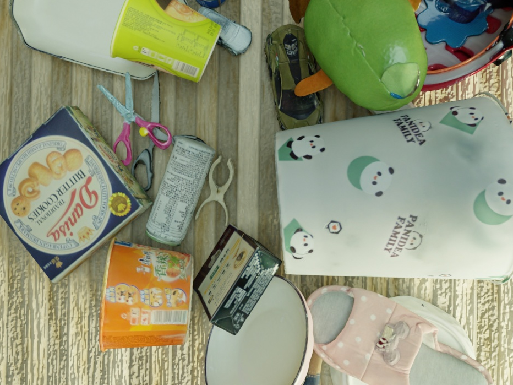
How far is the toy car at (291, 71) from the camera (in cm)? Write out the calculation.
Edge pixels: (284, 24), (304, 126)
Physical size parallel to the image plane ~ 14.7 cm
Size in pixels = sqrt((304 - 284)**2 + (126 - 24)**2) = 104 px
Focal length ~ 510 px
Depth = focal length * physical size / size in pixels = 510 * 14.7 / 104 = 72.1 cm
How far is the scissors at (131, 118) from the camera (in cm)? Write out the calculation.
Edge pixels: (125, 74), (152, 181)
Physical size parallel to the image plane ~ 15.8 cm
Size in pixels = sqrt((152 - 125)**2 + (181 - 74)**2) = 110 px
Depth = focal length * physical size / size in pixels = 510 * 15.8 / 110 = 73.3 cm
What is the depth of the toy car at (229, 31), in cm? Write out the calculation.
Edge pixels: (197, 10), (249, 46)
Physical size parallel to the image plane ~ 9.1 cm
Size in pixels = sqrt((249 - 197)**2 + (46 - 10)**2) = 63 px
Depth = focal length * physical size / size in pixels = 510 * 9.1 / 63 = 73.7 cm
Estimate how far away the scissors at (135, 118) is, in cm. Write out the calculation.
Edge pixels: (128, 73), (161, 149)
Physical size parallel to the image plane ~ 11.8 cm
Size in pixels = sqrt((161 - 128)**2 + (149 - 73)**2) = 83 px
Depth = focal length * physical size / size in pixels = 510 * 11.8 / 83 = 72.5 cm
